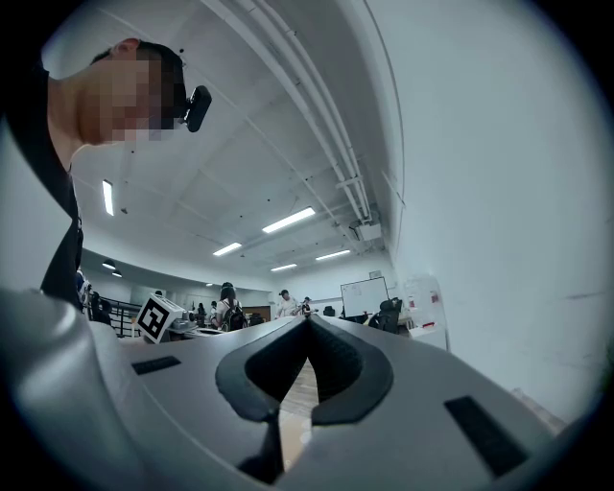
Can you tell how far the point at column 186, row 274 is from the camera? (in m) -> 3.94
Please tell me the depth of the point at column 442, row 248 as seen from the camera. (in m) -> 0.78
Depth to the point at column 357, row 140, please. (in m) -> 2.11
Which of the point at column 189, row 198 and the point at column 284, row 287 is at the front, depth-wise? -> point at column 189, row 198
Which one's nearer, the point at column 263, row 282 or the point at column 295, row 153? -> point at column 295, row 153
Determine the distance from the point at column 189, row 198 to the point at column 263, row 282. (in m) -> 3.88
